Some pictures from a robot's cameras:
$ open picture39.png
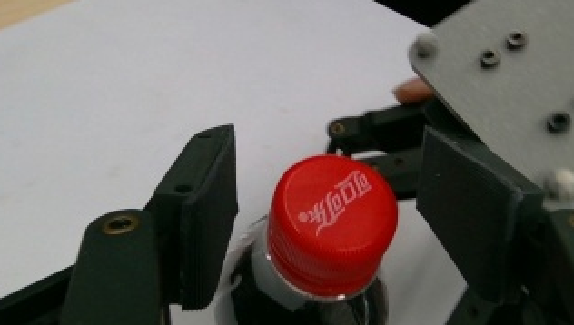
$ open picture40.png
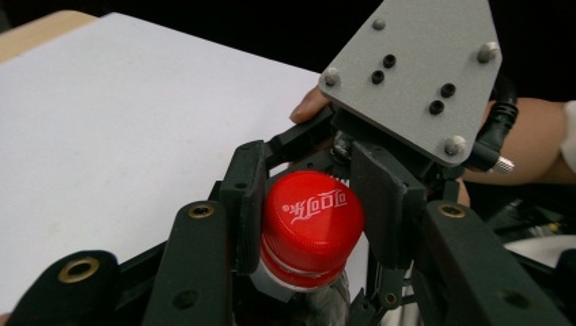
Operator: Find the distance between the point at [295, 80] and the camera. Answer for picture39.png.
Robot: 39.6 cm
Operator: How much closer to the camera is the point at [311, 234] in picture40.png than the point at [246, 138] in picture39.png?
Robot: 26.0 cm
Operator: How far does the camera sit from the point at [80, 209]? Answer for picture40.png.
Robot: 26.8 cm
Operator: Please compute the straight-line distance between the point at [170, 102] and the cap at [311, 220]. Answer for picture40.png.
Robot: 35.6 cm
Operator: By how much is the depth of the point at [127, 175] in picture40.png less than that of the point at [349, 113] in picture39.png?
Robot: 7.6 cm
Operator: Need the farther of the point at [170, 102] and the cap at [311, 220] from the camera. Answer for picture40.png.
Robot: The point at [170, 102]
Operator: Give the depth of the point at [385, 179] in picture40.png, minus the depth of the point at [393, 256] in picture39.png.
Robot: -20.8 cm
